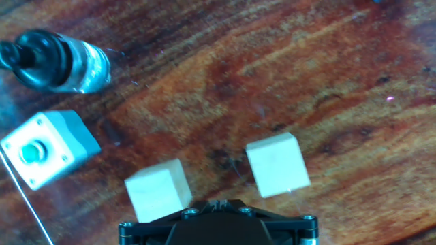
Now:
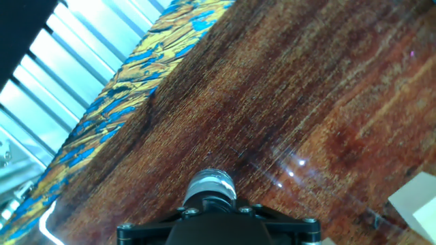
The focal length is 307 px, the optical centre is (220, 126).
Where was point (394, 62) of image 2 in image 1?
[299, 12]
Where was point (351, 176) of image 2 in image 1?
[220, 108]
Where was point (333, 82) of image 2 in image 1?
[235, 8]
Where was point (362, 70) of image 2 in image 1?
[266, 8]
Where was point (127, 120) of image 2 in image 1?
out of view
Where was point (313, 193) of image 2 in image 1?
[180, 110]
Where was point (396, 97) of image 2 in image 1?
[289, 48]
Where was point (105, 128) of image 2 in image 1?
out of view
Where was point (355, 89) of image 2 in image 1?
[253, 24]
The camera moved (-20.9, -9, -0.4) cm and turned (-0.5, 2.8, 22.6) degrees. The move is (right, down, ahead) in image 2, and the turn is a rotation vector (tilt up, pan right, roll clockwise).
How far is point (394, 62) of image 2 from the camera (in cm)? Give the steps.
Same point in image 1: (299, 12)
Lens distortion: small
With the camera's turn undone = (299, 12) rotated by (0.5, -2.8, -22.6) degrees = (234, -9)
Parallax in x = 234 - 394 = -160 px
Pixels from centre = 234 - 220 = 14 px
Depth = (focal length · move right - pixels from centre · move ahead) / parallax = (307 · (-20.9) - 14 · (-0.4)) / (-160) = (-6416.3 - (-5.6)) / (-160) = -6410.7 / (-160) = 40.1 cm
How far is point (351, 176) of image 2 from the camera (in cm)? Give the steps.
Same point in image 1: (220, 108)
Lens distortion: small
With the camera's turn undone = (220, 108) rotated by (0.5, -2.8, -22.6) degrees = (198, 110)
Parallax in x = 198 - 351 = -153 px
Pixels from centre = 198 - 220 = -22 px
Depth = (focal length · move right - pixels from centre · move ahead) / parallax = (307 · (-20.9) - (-22) · (-0.4)) / (-153) = (-6416.3 - 8.8) / (-153) = -6425.1 / (-153) = 42.0 cm
